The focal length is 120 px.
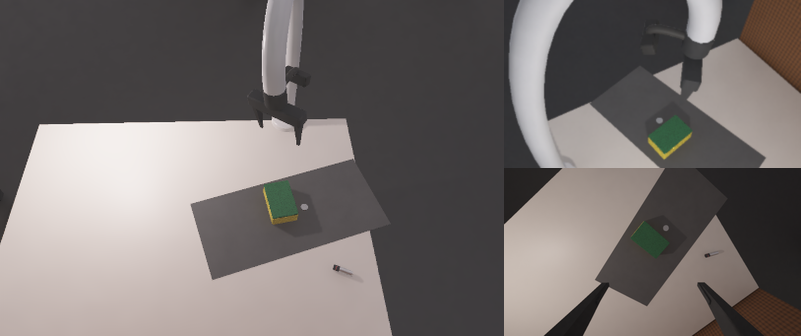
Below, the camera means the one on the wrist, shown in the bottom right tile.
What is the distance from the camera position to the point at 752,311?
0.494m

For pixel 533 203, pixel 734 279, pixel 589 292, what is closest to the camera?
pixel 533 203

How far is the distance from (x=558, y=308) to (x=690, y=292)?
52.9 centimetres

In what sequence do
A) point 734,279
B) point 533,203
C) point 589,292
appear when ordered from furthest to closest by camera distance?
point 734,279 > point 589,292 > point 533,203

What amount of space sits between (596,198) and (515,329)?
59.4 cm

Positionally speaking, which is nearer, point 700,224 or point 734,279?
point 700,224

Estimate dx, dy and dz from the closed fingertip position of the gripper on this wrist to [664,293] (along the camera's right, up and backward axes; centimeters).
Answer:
(4.8, -13.9, -35.5)

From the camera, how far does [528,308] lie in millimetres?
432

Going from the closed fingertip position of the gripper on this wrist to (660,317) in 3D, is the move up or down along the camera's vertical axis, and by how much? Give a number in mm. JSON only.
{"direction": "down", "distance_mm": 252}

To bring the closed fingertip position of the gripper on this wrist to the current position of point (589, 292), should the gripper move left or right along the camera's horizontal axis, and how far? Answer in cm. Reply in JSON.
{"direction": "left", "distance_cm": 24.2}

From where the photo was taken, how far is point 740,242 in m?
1.168

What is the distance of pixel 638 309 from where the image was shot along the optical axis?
0.483 m

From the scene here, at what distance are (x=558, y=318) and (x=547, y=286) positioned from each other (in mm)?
145

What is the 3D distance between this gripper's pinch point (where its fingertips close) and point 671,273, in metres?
0.345

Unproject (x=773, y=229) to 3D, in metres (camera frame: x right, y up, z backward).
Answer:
(1.231, 0.226, -1.171)

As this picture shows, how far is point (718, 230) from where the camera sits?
435 mm

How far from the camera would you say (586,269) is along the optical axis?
418mm

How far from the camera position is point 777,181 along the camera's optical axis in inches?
41.52

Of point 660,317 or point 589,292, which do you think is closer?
point 589,292

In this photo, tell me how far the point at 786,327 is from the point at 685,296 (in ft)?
1.115

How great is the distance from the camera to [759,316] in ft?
1.530

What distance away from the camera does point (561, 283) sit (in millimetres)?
421

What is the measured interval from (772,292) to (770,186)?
1.180 metres

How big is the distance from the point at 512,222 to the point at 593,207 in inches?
9.75

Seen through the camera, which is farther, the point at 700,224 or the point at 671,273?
the point at 671,273

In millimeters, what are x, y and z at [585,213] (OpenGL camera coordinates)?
(-216, 124, -372)

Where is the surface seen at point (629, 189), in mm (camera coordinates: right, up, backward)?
(-73, 200, -368)
